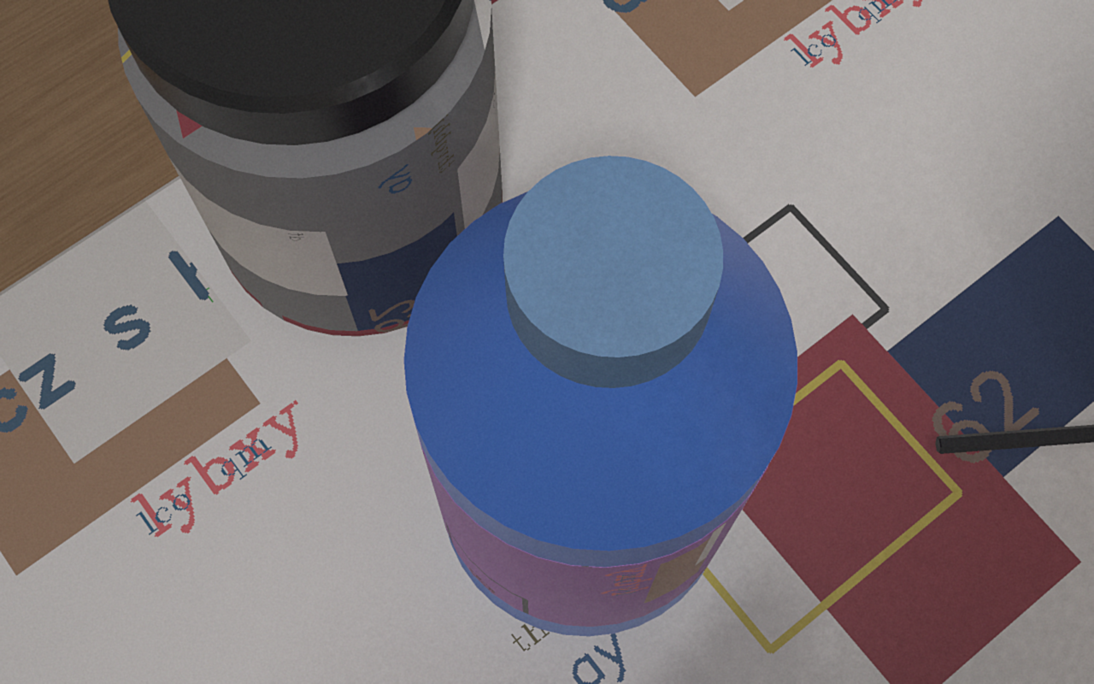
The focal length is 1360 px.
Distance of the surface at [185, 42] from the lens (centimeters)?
22.9
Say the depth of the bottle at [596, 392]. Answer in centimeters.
19.5
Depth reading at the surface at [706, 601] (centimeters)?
30.3
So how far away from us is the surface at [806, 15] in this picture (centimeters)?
35.6
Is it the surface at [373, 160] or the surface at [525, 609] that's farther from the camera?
surface at [525, 609]
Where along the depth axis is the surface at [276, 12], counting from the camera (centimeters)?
23.1
